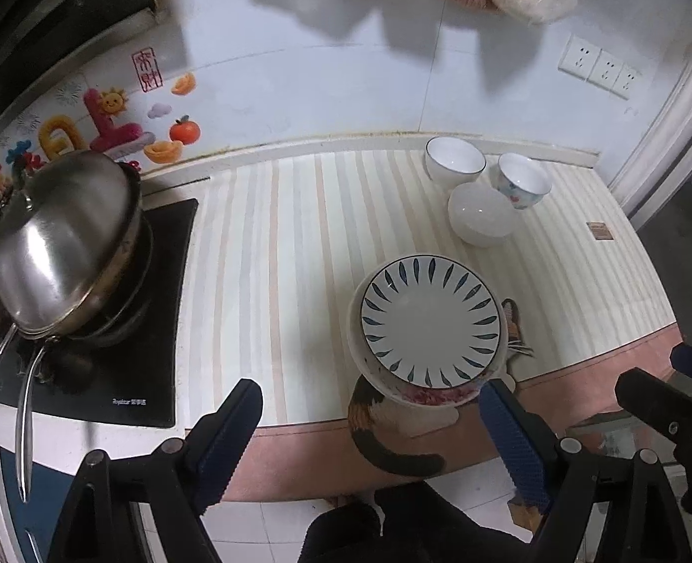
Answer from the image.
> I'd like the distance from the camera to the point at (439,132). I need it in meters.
0.56 meters
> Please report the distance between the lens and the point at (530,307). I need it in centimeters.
42 centimeters
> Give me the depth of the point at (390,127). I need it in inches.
22 inches
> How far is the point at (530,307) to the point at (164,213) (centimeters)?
67 centimeters
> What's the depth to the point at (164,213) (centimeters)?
52 centimeters
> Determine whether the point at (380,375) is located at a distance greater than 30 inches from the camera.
No
